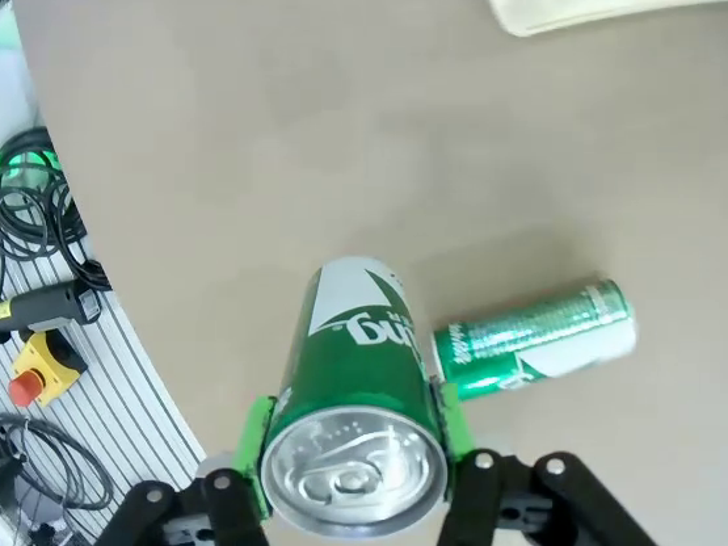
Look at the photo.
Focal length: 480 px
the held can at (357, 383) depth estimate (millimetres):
126
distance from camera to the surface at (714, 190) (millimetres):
274
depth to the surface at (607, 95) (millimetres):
266
